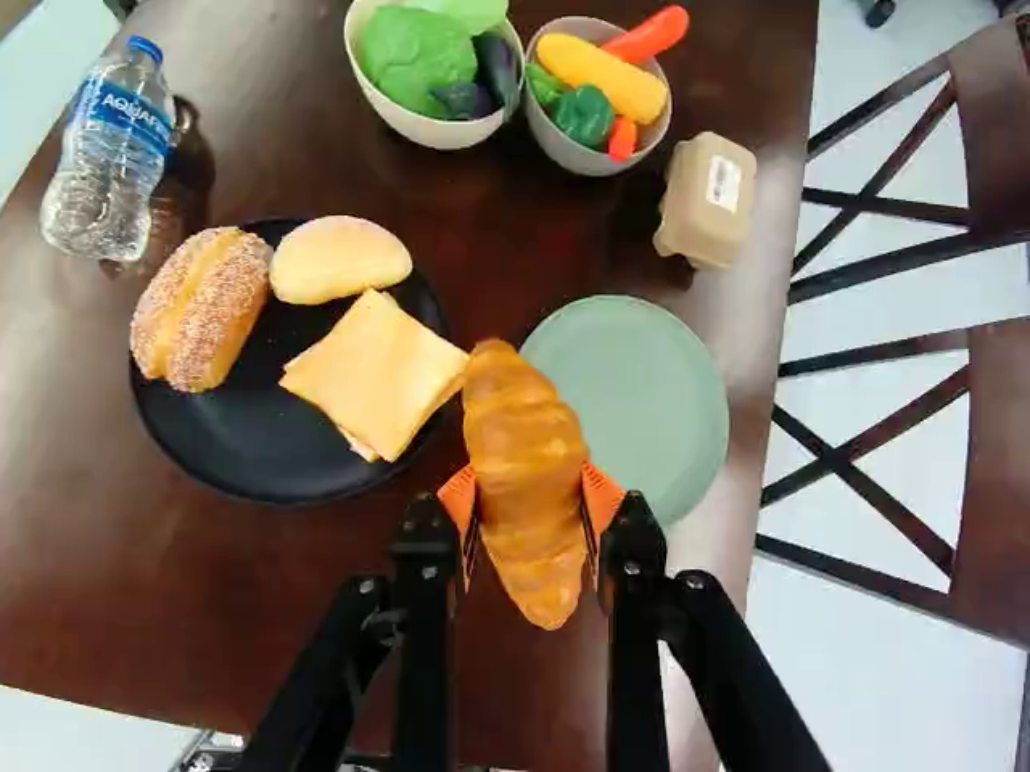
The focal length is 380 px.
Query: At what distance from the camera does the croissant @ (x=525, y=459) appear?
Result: approx. 16.3 centimeters
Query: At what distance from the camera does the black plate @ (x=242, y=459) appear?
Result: approx. 31.8 centimeters
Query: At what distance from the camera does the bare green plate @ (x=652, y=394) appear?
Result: approx. 42.2 centimeters
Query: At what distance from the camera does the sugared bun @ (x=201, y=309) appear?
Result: approx. 27.9 centimeters
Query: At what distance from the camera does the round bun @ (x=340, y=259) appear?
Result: approx. 31.5 centimeters
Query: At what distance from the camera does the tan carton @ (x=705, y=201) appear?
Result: approx. 40.5 centimeters
